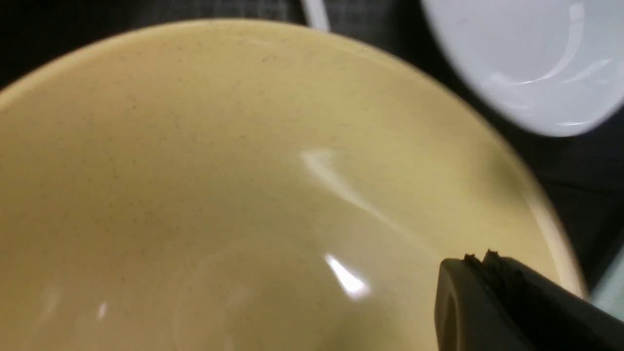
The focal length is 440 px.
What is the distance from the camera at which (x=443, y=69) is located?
9.97 inches

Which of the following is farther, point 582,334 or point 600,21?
point 600,21

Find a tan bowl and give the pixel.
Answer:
(219, 170)

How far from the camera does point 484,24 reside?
26.0 centimetres

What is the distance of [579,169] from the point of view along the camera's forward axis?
0.877 ft

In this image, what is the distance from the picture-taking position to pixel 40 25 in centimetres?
21.3

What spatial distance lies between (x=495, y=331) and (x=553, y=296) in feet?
0.056

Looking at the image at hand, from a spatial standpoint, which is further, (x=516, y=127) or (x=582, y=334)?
(x=516, y=127)

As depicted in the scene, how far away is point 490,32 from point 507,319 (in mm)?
211

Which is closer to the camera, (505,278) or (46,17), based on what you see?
(505,278)

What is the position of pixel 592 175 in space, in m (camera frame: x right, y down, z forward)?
(0.169, -0.003, 0.269)

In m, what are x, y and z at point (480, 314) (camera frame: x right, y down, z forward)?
(0.035, 0.028, 0.093)

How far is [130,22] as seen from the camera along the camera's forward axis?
0.723 feet

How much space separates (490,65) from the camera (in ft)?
0.821

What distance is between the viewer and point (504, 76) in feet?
0.832

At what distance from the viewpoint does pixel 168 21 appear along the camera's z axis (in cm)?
22.3

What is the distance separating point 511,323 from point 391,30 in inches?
7.66

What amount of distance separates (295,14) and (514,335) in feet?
0.650

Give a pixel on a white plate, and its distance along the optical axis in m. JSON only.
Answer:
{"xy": [526, 59], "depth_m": 0.260}
